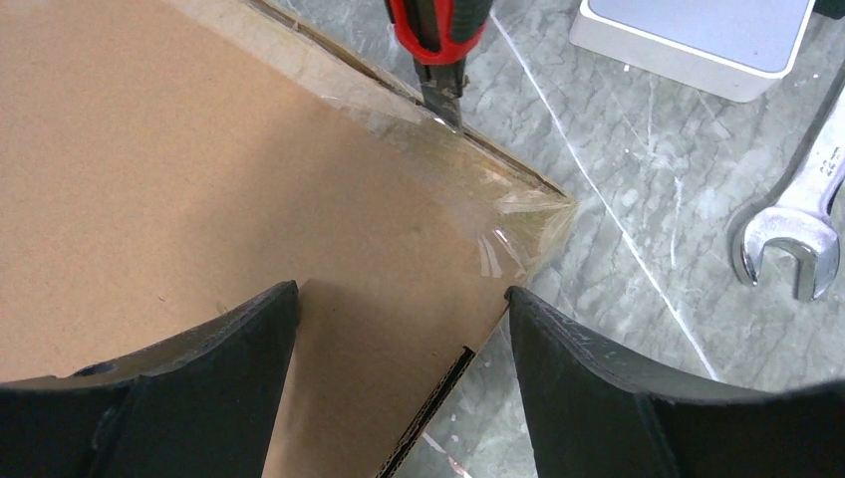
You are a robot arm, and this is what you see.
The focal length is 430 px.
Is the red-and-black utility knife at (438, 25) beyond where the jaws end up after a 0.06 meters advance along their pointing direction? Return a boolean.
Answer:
false
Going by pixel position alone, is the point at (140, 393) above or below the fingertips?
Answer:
below
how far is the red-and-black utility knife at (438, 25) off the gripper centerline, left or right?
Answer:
1.0 centimeters to the right
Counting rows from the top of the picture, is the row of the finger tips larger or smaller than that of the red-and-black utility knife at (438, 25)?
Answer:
larger
